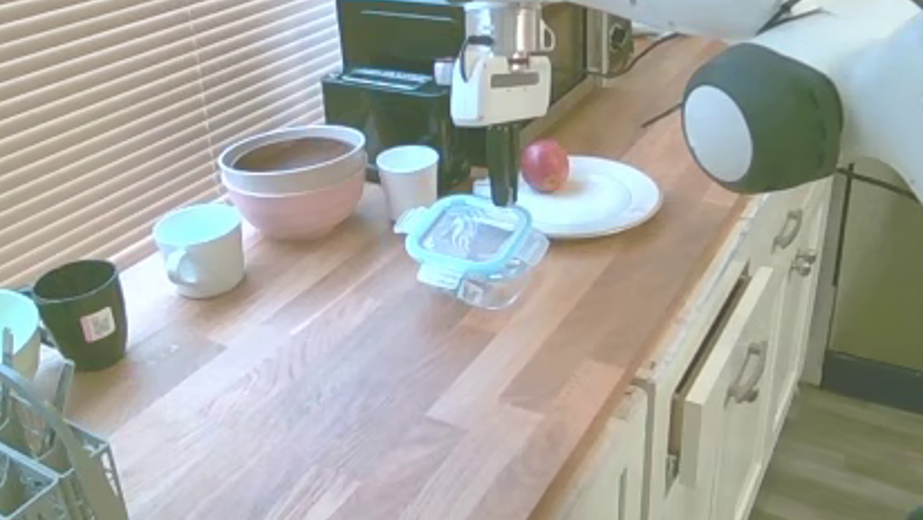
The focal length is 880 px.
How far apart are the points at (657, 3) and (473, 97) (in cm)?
28.2
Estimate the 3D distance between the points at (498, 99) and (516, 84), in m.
0.053
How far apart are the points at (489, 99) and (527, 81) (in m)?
0.103
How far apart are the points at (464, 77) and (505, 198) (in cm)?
16.9
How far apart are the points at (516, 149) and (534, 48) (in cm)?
12.1
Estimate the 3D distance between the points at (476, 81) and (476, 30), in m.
0.081
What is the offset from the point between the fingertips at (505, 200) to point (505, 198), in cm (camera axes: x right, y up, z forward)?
-0.1, 0.2, -1.0
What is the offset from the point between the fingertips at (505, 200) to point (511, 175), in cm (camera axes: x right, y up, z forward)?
0.7, 2.9, -1.4
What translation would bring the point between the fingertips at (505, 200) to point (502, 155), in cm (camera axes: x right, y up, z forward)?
-0.4, 5.1, -2.9
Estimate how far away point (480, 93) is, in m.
0.936
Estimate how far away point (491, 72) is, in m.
0.956
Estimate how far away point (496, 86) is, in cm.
97.2
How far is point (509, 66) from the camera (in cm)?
98.6
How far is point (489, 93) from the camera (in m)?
0.955
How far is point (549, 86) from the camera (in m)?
1.084
